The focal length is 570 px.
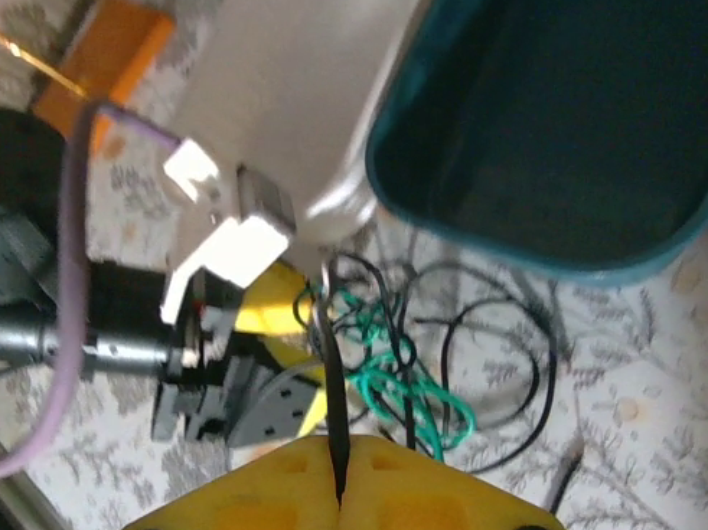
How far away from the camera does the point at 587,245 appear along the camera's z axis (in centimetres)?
29.2

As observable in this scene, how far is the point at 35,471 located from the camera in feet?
1.434

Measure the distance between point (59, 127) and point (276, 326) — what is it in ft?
1.252

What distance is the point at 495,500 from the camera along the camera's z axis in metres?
0.070

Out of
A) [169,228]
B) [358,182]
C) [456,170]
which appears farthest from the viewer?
[169,228]

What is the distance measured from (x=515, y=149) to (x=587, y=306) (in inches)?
3.92

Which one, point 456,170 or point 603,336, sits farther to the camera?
point 456,170

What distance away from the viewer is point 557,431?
275 millimetres

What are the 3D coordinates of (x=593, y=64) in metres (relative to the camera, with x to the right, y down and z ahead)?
(0.136, -0.114, 0.321)

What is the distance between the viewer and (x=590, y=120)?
0.312 metres

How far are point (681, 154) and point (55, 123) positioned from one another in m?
0.556

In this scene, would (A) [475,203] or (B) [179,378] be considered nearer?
(B) [179,378]

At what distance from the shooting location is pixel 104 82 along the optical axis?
1.769 feet

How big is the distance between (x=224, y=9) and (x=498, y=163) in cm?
23.0

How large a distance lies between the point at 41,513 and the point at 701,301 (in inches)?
18.23

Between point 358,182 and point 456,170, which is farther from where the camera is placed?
point 456,170

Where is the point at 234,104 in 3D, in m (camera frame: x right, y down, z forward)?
(-0.092, -0.123, 0.424)

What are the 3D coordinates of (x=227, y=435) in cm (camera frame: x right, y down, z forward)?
(-6.4, 8.5, 28.1)

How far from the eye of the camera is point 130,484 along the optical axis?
0.388 metres

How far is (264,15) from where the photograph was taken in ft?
1.399

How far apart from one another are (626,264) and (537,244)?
0.275 ft

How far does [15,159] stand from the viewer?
0.668 feet

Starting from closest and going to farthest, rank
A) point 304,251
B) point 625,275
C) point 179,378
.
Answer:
1. point 625,275
2. point 179,378
3. point 304,251
